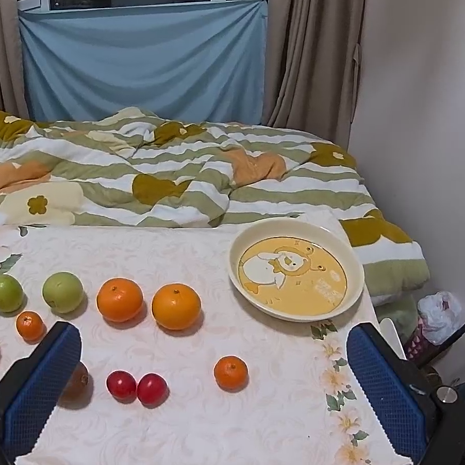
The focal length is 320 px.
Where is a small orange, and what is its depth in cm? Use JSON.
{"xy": [121, 302], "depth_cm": 36.1}
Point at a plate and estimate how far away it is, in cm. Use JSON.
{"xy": [293, 269], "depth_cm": 45.5}
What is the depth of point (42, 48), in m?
1.289
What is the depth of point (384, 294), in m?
0.621
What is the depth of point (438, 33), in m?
0.642
